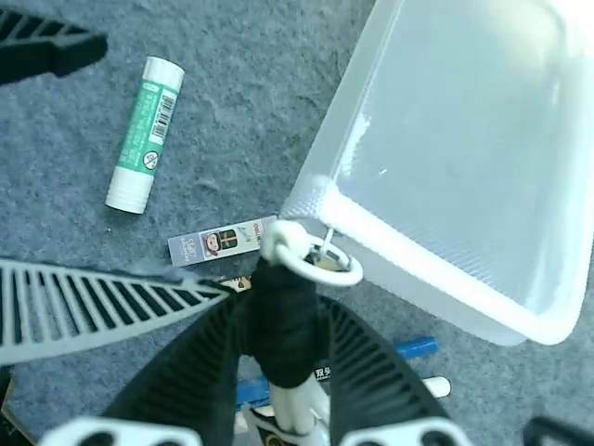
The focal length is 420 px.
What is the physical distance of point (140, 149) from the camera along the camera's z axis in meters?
0.221

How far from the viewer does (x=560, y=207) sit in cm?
25.4

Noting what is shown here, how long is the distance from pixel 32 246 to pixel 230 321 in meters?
0.184

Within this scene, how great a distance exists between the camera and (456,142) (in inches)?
9.76

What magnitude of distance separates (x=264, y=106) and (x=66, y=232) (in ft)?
0.436

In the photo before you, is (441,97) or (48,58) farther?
(441,97)

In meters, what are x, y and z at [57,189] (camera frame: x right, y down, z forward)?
(-0.140, -0.019, 0.235)

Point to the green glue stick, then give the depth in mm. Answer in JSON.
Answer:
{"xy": [144, 135], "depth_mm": 221}

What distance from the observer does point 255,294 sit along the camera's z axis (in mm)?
114

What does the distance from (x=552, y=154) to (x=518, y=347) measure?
0.392 ft

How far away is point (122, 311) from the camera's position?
98 mm

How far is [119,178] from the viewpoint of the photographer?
220mm

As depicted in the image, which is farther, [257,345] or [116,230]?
[116,230]

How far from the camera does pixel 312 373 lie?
119 millimetres

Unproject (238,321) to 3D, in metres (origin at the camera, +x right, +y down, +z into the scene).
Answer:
(-0.018, 0.026, 0.109)

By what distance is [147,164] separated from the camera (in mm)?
224

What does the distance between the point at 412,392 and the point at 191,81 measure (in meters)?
0.211

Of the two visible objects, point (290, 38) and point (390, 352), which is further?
point (290, 38)
